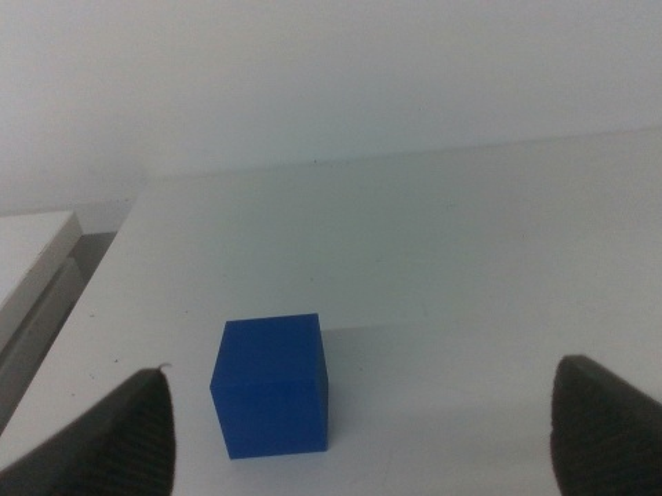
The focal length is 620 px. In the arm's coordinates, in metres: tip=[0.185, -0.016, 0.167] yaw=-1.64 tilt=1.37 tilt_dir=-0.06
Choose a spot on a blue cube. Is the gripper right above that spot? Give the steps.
Blue cube: pixel (269, 371)
Going straight down, the gripper lands: below the picture
Gap right in the picture ≈ -0.043 m
Gap up in the picture ≈ 0.131 m
Picture right, in the arm's axes = (cos(yaw), sin(yaw)) = (cos(-1.64), sin(-1.64)) = (-0.069, -0.998)
Picture up, in the arm's axes = (-sin(yaw), cos(yaw)) = (0.998, -0.069)
Move = gap right * picture right + gap up * picture up = -0.043 * (-0.069, -0.998) + 0.131 * (0.998, -0.069) = (0.134, 0.034) m
Goal = tip + move = (0.185, -0.016) + (0.134, 0.034) = (0.319, 0.018) m
Distance to move = sqrt(0.134^2 + 0.034^2) = 0.138 m
Lined up (within 0.02 m)? 0.138 >= 0.02, so no
